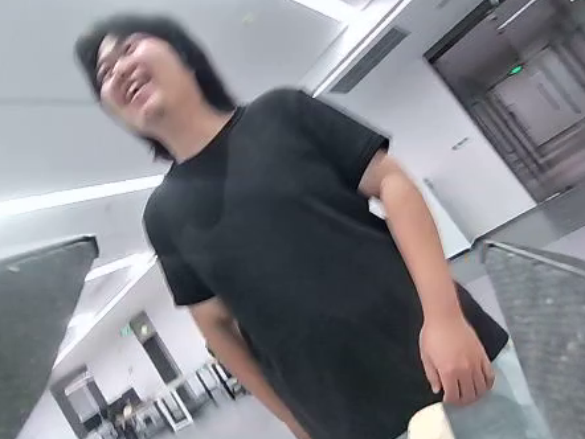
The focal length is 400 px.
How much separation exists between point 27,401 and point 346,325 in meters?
0.622

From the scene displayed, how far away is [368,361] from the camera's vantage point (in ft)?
2.178

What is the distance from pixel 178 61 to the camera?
2.516 feet

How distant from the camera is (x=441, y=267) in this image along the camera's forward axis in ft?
2.068

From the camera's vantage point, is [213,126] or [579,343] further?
[213,126]

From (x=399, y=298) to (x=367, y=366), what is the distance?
0.126 meters

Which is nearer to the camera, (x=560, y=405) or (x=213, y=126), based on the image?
(x=560, y=405)

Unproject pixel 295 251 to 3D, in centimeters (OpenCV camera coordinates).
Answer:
(0.6, 5.6, 68.5)

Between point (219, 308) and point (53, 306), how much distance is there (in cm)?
75.6

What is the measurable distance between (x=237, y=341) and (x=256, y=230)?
260 mm

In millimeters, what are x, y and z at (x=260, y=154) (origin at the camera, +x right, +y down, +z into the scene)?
(-59, -118, 725)

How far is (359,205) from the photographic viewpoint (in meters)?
0.723

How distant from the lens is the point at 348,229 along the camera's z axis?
0.696 m

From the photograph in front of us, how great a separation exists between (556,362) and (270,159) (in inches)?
26.10

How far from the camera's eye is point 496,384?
61.9 cm

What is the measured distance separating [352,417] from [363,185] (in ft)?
1.320

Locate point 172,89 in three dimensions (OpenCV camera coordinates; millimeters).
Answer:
(-223, -243, 749)

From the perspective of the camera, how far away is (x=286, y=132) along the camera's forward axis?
0.733 meters

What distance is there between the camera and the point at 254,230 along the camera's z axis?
701 millimetres

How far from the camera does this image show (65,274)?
0.286 ft
